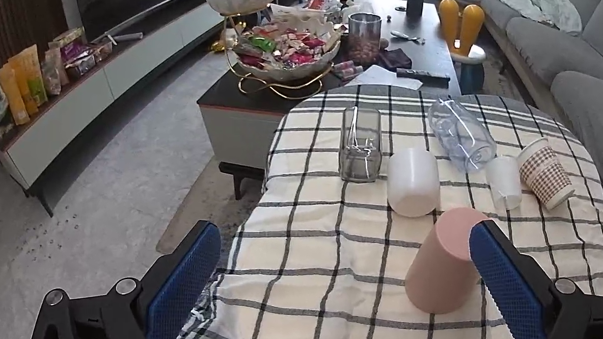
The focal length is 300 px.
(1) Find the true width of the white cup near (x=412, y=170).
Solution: ~6 cm
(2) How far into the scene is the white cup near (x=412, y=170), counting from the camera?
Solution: ~35 cm
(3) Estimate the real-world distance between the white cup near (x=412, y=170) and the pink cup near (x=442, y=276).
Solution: ~15 cm
